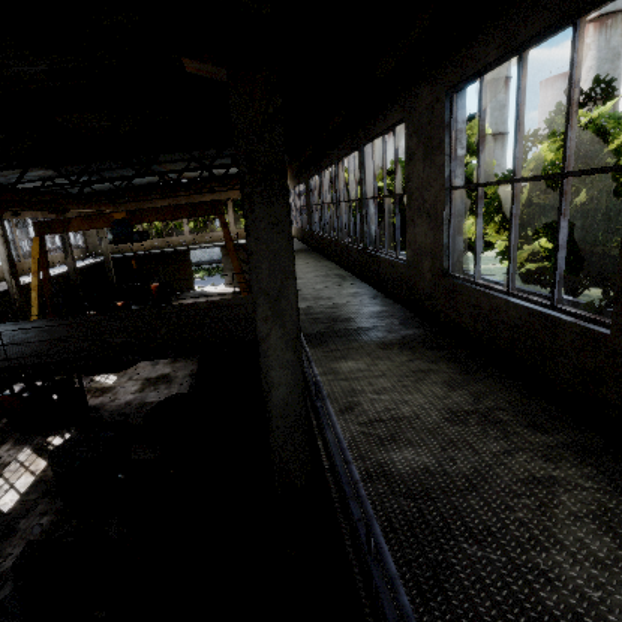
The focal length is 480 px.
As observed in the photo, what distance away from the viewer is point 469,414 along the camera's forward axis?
16.7 ft

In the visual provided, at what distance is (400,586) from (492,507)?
1857mm

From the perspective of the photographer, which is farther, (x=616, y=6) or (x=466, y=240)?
(x=616, y=6)

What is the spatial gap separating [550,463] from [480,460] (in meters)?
0.53

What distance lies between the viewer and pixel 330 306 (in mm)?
11188

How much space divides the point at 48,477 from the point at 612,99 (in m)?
20.8

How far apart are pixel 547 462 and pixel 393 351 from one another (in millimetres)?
3480

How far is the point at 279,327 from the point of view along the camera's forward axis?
5041 mm

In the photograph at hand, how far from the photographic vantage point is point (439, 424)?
16.1 ft

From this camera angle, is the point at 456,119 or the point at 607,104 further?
the point at 607,104

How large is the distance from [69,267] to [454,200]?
94.5 ft

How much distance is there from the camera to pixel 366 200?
13.3 metres

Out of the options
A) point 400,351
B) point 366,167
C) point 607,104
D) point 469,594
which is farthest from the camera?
point 607,104

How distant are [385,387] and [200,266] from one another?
198 ft

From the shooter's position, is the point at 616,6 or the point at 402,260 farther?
the point at 616,6

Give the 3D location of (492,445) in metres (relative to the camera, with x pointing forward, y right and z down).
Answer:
(4.43, 1.61, 1.24)

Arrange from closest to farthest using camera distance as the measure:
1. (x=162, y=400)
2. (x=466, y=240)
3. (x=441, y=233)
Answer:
(x=441, y=233)
(x=162, y=400)
(x=466, y=240)

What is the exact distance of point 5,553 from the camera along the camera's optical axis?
353 inches

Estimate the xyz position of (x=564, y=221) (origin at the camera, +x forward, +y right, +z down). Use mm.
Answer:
(5138, 2421, -823)

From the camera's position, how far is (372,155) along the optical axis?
12.3 meters

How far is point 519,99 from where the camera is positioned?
5785 millimetres

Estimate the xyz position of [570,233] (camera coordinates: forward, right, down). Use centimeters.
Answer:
(1745, 844, -240)

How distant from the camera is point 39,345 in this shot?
9.86m
